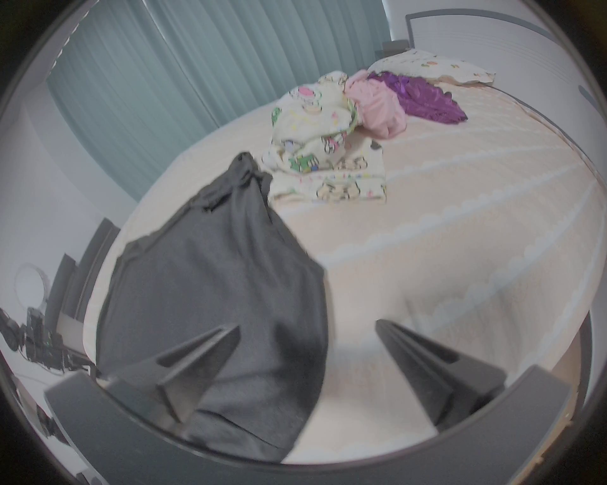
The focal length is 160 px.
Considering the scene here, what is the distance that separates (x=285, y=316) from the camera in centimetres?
12.0

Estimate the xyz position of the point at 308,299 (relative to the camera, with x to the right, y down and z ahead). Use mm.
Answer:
(4, 44, 123)

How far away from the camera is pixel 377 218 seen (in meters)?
0.151

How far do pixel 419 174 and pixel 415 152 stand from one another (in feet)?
0.182

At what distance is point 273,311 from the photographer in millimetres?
125

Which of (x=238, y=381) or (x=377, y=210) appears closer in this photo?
(x=238, y=381)

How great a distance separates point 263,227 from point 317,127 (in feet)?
0.467

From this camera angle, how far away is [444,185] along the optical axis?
0.143 meters

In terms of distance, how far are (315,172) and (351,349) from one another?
20.5 cm

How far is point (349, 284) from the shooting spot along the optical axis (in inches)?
4.96

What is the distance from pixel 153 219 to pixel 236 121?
0.825 m

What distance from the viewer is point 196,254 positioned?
0.665 feet

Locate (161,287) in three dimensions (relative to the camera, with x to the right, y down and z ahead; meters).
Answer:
(-0.216, 0.068, 0.196)

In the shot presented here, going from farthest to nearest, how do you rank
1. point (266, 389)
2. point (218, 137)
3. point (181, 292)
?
point (218, 137) → point (181, 292) → point (266, 389)

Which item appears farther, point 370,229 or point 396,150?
point 396,150

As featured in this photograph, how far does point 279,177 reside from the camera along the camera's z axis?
21.9 centimetres

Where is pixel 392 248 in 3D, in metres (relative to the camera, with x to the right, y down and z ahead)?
(0.076, 0.005, 0.130)

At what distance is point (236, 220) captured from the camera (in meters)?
0.207

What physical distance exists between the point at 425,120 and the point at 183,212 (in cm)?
52.8

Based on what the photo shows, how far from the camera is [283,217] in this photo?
0.192 meters

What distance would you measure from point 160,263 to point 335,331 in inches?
11.83

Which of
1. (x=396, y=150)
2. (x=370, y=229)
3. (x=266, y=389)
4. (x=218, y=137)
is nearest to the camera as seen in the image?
(x=266, y=389)

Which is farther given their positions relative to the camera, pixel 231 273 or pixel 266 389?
pixel 231 273
